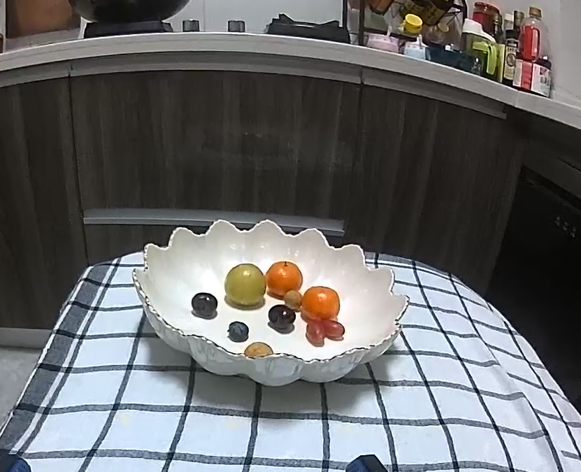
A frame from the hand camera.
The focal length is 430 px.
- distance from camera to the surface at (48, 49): 28.5 inches.
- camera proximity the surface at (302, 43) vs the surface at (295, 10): The surface at (302, 43).
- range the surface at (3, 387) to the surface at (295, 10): 56.1 inches.
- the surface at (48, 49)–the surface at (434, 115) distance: 31.5 inches.
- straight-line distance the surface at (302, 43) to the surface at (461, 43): 24.5 inches.
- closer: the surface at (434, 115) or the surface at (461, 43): The surface at (434, 115).
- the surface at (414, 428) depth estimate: 14.0 inches.
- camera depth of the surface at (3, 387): 34.8 inches.
